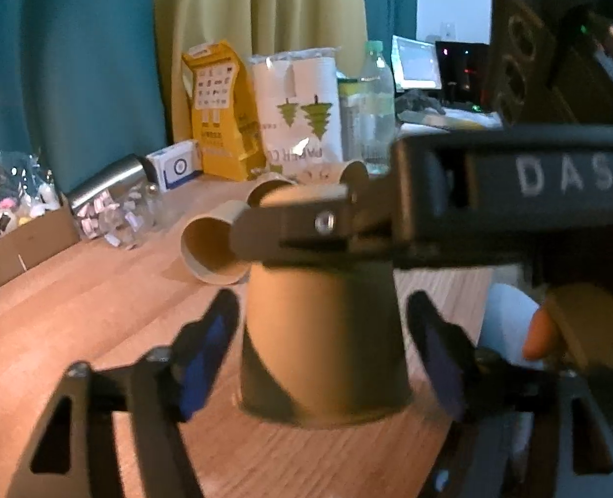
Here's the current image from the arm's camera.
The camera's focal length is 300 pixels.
Q1. Which object, the surface at (131, 69) or the surface at (389, 420), has more distance to the camera?
A. the surface at (131, 69)
B. the surface at (389, 420)
A1. A

Q2. Give me the range from the camera to the surface at (77, 140).
A. 132.4 centimeters
B. 38.5 centimeters
C. 245.7 centimeters
D. 71.4 centimeters
A2. B

Q3. How do the surface at (285, 331) and the surface at (225, 117) compare, which is closer to the camera?
A. the surface at (285, 331)
B. the surface at (225, 117)
A3. A

Q4. depth of the surface at (489, 308)
A. 41.8 centimeters
B. 24.6 centimeters
A4. B

Q5. Tell me the distance between the camera and the surface at (508, 284).
A. 19.1 centimeters
B. 38.0 centimeters
C. 13.5 centimeters
D. 26.9 centimeters
A5. D

Q6. Say how far the surface at (131, 69) is from the surface at (508, 284).
A. 66.8 centimeters
B. 108.7 centimeters
C. 25.3 centimeters
D. 41.1 centimeters
A6. A

Q7. Length of the straight line joining the surface at (285, 331) and the surface at (389, 420)?
A. 48.9 centimeters
B. 98.4 centimeters
C. 12.0 centimeters
D. 24.3 centimeters
A7. C

